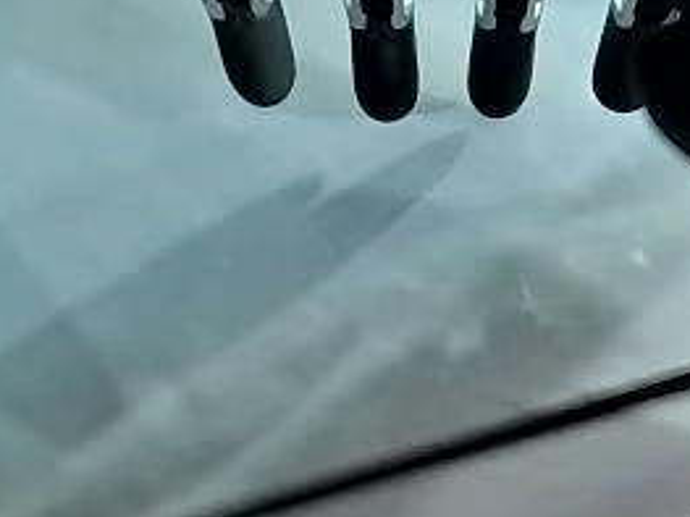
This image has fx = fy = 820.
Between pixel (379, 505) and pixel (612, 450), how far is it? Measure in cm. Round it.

About 4 cm.

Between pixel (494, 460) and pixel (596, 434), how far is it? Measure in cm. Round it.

About 2 cm.

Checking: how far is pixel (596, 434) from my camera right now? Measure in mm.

About 149 mm.

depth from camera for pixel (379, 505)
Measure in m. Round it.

About 0.15 m.

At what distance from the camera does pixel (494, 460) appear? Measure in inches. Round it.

About 6 in.

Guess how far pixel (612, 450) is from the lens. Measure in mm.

About 148 mm.

